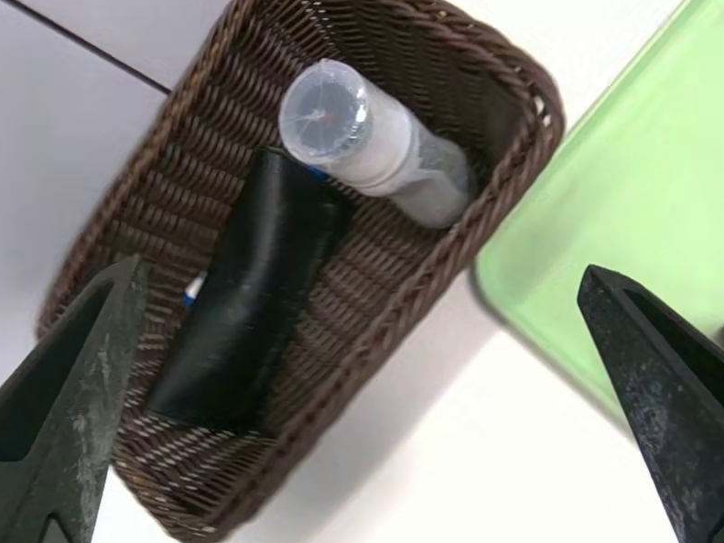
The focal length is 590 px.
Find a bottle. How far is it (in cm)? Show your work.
Location: (372, 147)
Edge pixels: (349, 186), (406, 107)
Span in the image = sqrt((406 - 349)**2 + (186 - 107)**2) = 97 px
True span ~ 3.9 cm
Depth = focal length * true span / span in the image = 590 * 3.9 / 97 = 23.7 cm
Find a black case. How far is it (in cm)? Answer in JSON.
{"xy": [249, 290], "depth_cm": 35.1}
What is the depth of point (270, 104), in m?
0.375
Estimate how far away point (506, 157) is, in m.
0.253
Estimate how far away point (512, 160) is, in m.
0.253
